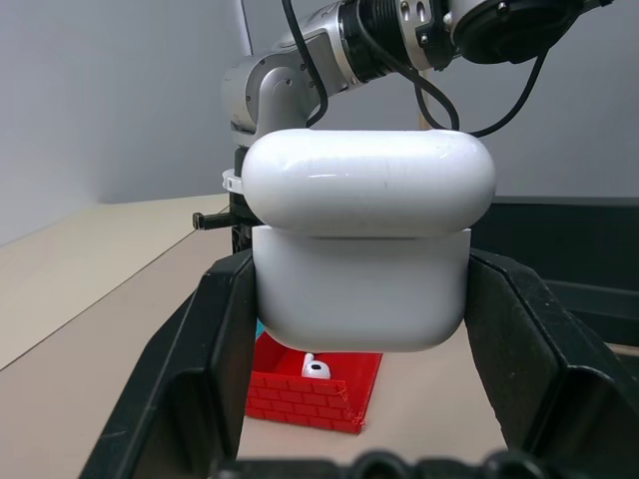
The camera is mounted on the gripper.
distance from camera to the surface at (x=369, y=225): 3.0 in
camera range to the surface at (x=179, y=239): 22.1 in
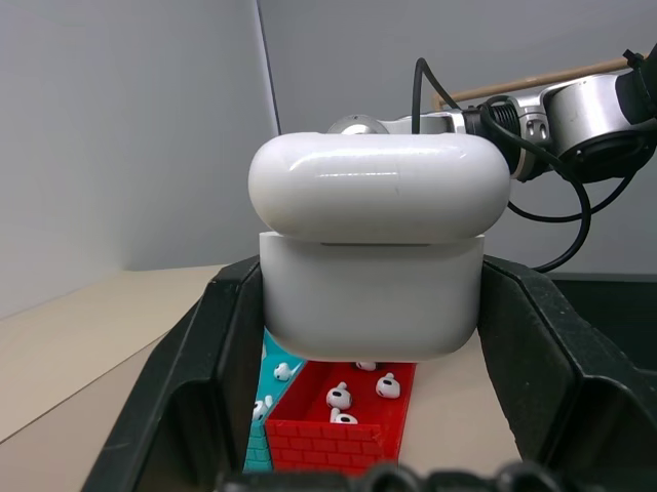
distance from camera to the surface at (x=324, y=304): 3.4 in
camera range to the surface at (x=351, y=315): 3.5 in
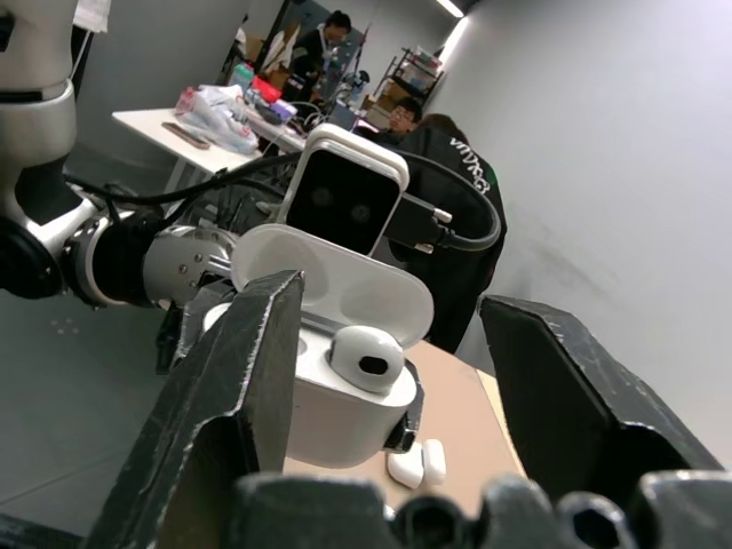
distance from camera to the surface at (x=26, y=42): 8.5 in
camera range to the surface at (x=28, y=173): 10.0 in
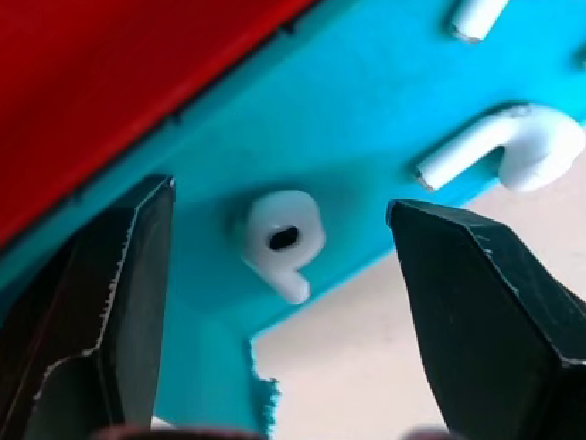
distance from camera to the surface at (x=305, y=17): 2.6 in
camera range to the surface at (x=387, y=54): 3.6 in
